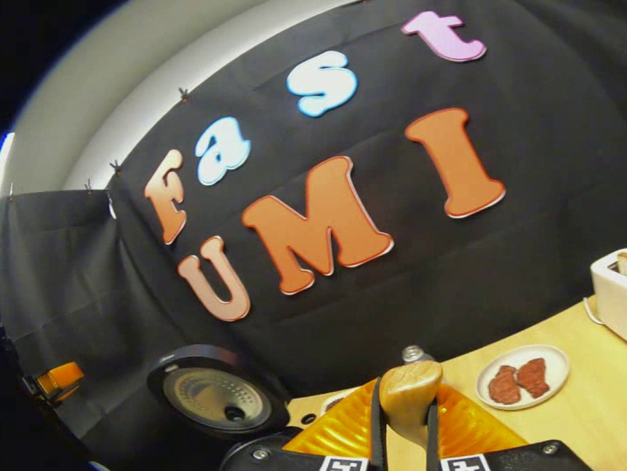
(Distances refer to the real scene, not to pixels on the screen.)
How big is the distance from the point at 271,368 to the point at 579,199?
3.843 ft

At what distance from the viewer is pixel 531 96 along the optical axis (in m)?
0.499

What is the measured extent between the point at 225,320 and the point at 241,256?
316 millimetres

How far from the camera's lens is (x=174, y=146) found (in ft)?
3.246

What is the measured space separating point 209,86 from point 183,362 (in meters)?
1.033

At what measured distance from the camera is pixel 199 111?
93.0cm

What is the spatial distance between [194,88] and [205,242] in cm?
70.4

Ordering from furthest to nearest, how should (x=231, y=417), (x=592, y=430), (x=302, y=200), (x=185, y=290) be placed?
(x=185, y=290)
(x=302, y=200)
(x=231, y=417)
(x=592, y=430)

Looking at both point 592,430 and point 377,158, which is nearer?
point 592,430

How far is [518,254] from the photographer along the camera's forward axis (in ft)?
1.872

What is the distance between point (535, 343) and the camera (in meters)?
0.466

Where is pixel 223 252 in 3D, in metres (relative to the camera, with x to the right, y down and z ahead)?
(-0.305, 0.059, 0.914)

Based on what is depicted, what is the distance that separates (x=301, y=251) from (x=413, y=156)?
415 mm

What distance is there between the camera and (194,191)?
948mm

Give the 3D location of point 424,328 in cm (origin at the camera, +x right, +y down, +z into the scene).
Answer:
(29.2, 28.7, 69.0)

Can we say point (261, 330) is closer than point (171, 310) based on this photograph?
Yes

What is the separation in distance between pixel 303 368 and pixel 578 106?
4.149 ft

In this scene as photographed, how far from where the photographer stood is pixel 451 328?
0.662m

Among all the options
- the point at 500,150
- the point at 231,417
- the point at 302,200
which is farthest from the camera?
the point at 302,200

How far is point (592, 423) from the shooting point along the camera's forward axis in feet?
0.544

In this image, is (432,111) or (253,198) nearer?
(432,111)

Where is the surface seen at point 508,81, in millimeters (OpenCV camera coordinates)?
(465, -490, 521)

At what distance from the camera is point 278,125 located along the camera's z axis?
0.795 meters
